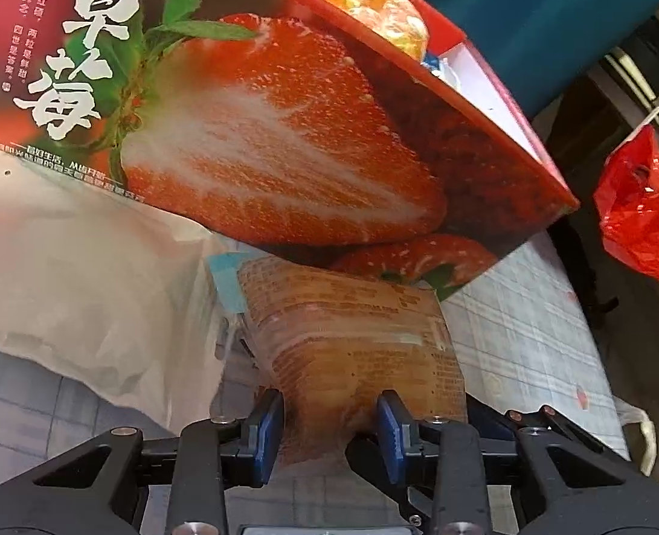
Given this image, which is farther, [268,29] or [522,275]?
[522,275]

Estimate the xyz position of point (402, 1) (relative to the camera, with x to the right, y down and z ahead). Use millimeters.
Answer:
(47, -172, 252)

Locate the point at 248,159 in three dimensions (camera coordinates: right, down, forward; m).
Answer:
(-0.035, -0.047, 0.191)

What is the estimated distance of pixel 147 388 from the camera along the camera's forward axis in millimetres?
150

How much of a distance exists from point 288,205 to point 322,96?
61 millimetres

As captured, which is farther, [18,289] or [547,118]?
[547,118]

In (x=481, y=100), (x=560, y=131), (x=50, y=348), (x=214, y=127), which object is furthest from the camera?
(x=560, y=131)

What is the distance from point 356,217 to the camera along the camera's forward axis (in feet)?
0.731

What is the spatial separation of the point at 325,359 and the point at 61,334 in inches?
3.77

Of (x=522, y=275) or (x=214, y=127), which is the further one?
(x=522, y=275)

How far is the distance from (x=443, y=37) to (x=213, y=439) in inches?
15.03

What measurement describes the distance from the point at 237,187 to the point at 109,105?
0.070 m

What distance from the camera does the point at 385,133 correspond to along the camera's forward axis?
184mm

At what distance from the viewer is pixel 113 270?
179 millimetres

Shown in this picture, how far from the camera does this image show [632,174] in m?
0.374

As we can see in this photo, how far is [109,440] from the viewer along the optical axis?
85 millimetres

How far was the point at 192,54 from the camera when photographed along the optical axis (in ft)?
0.491

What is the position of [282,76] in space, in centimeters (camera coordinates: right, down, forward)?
(-1.8, -7.3, 16.1)

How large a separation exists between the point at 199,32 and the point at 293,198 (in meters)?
0.091

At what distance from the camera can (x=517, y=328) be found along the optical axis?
1.231 feet

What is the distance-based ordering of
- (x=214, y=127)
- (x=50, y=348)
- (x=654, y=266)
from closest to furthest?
(x=50, y=348) < (x=214, y=127) < (x=654, y=266)

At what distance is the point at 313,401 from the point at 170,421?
5.3 cm

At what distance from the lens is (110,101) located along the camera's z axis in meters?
0.160
